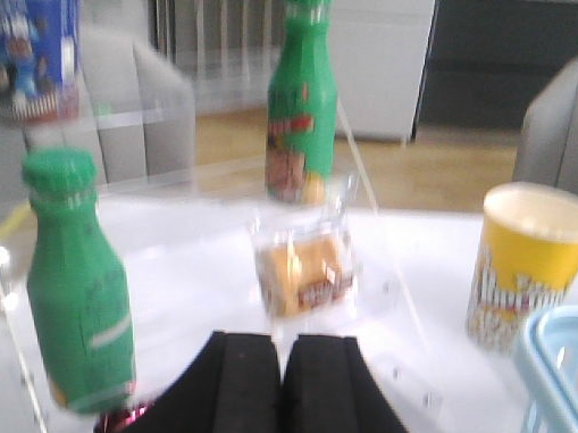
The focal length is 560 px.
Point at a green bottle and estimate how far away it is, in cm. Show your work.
Pixel: (77, 281)
Edge pixels: (60, 148), (92, 411)
Size in pixels = √((92 - 60)² + (411 - 148)²) = 265 px
Actual size ≈ 18.8 cm
Depth = focal length × actual size / size in pixels = 560 × 18.8 / 265 = 39.7 cm
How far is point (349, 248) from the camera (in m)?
0.540
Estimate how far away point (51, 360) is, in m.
0.395
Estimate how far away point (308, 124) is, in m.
0.495
